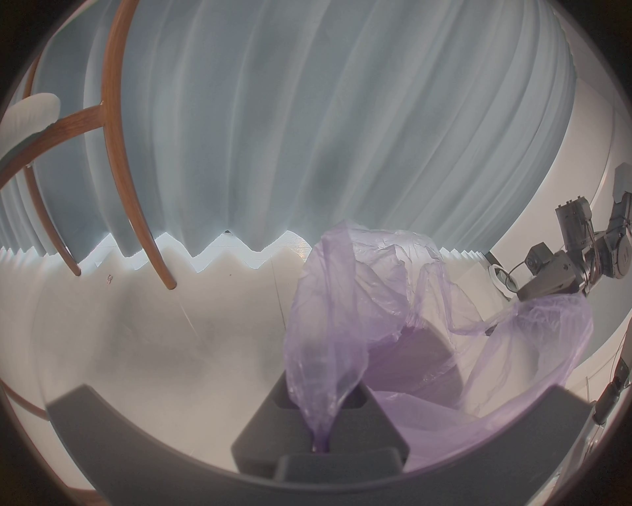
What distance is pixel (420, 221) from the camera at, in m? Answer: 0.66
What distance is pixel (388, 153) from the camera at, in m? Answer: 0.43
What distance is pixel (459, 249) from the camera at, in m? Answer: 1.03
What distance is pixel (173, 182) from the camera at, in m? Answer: 0.26
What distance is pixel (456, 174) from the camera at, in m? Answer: 0.50
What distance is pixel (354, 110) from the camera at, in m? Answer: 0.31
